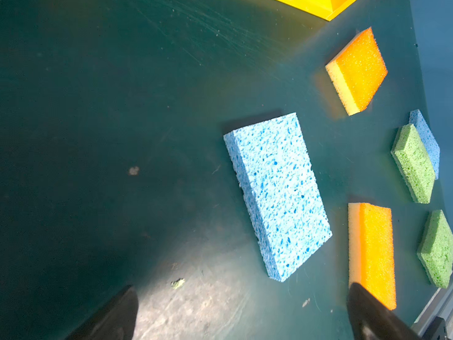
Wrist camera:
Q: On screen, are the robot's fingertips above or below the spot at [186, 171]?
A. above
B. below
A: B
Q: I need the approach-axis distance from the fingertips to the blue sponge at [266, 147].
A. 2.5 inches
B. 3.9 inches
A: B
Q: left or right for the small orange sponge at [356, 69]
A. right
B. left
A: A
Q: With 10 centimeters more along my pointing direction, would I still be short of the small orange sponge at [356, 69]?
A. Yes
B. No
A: A
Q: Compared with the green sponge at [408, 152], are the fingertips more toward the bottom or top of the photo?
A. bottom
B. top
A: A
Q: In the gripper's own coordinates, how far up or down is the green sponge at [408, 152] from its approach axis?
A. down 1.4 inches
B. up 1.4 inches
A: A
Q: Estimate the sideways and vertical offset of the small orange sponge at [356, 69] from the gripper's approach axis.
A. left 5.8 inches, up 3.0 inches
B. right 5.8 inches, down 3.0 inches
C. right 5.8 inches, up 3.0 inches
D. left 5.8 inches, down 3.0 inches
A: C
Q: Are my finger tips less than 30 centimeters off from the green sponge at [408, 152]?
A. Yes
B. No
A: B
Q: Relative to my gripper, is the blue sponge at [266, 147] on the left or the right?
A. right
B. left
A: A
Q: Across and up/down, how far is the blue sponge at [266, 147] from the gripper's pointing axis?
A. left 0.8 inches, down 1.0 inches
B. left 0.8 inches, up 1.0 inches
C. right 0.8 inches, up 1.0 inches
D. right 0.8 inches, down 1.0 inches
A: C
